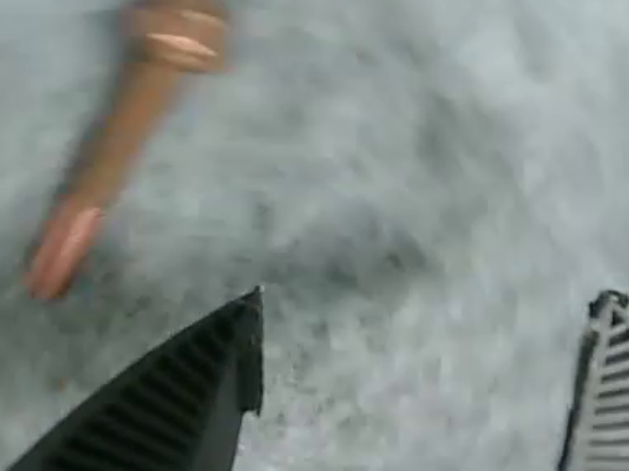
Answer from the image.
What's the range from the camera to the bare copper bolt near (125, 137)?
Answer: approx. 15 cm
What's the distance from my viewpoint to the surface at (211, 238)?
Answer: approx. 16 cm
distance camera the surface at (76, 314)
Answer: approx. 16 cm
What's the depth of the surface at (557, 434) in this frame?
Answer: approx. 17 cm
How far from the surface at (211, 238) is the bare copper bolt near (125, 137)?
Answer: approx. 3 cm
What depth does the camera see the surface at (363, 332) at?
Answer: approx. 16 cm
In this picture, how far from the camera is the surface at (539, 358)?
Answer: approx. 16 cm
